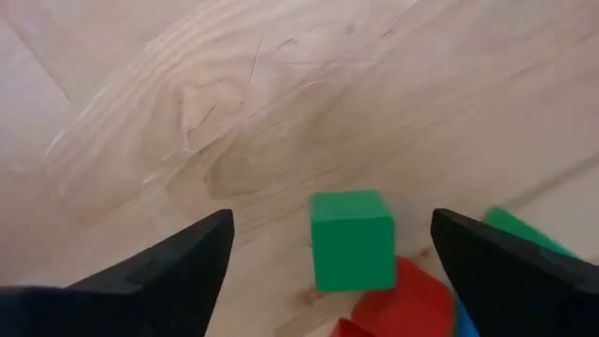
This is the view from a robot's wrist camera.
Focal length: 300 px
> Is moving the gripper left a move away from the red block at (406, 312)?
Yes
> From the green cube at (352, 219), is the red block at (406, 312) down or up in the frame?
down
